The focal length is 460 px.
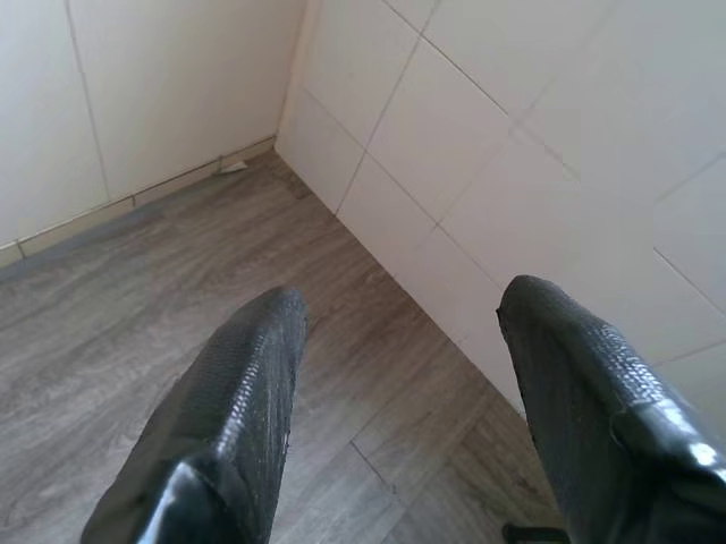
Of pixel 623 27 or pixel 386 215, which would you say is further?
pixel 386 215

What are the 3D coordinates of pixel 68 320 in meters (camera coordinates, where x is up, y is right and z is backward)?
(-0.091, -0.483, -0.758)

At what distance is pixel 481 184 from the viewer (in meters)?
0.750

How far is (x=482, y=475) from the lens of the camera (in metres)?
0.861

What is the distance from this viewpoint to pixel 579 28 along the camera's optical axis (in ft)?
1.766

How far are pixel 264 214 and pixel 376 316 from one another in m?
0.323

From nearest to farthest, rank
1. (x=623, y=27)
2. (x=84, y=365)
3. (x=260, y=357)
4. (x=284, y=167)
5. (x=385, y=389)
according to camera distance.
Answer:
(x=260, y=357), (x=623, y=27), (x=84, y=365), (x=385, y=389), (x=284, y=167)

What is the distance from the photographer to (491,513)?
83.4 centimetres

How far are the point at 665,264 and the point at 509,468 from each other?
505 mm

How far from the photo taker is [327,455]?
2.558 ft

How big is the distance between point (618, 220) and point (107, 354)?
0.811 meters

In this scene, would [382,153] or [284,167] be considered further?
[284,167]

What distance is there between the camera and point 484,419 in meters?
0.918

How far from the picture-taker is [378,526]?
0.753 m

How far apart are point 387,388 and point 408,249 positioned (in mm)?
282

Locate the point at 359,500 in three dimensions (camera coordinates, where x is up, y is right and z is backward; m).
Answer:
(-0.395, 0.002, -0.761)

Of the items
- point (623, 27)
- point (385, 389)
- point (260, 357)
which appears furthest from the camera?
point (385, 389)

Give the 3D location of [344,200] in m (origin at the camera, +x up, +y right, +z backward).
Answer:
(0.146, -0.031, -1.011)

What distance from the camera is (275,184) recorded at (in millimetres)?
1036

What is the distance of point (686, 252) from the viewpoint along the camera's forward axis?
0.572 meters

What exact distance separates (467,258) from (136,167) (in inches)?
24.11

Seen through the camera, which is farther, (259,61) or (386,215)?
(386,215)

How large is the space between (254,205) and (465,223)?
45.3 centimetres
